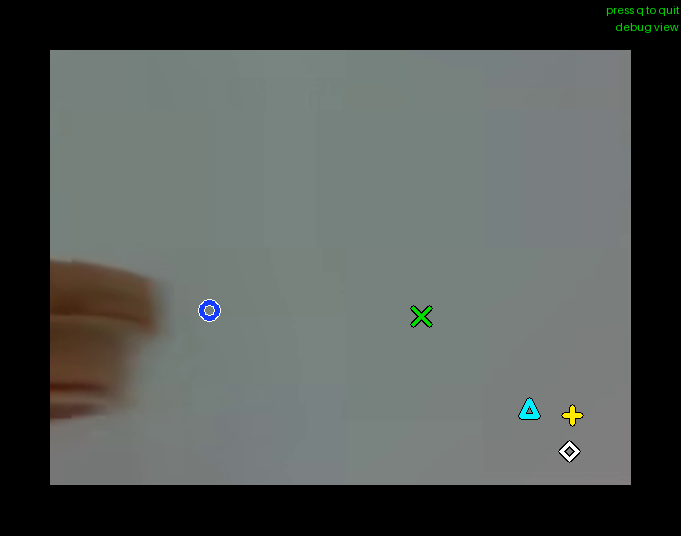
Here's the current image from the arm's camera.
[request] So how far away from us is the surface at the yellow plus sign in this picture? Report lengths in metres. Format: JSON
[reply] {"estimate_m": 0.426}
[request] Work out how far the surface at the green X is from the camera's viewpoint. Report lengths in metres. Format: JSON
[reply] {"estimate_m": 0.433}
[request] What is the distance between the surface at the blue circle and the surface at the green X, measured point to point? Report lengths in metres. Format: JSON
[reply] {"estimate_m": 0.071}
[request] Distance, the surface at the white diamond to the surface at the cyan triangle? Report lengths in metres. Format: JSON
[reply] {"estimate_m": 0.018}
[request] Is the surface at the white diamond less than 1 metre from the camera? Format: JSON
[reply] {"estimate": true}
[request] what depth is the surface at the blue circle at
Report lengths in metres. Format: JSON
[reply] {"estimate_m": 0.435}
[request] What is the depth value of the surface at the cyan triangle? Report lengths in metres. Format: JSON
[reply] {"estimate_m": 0.428}
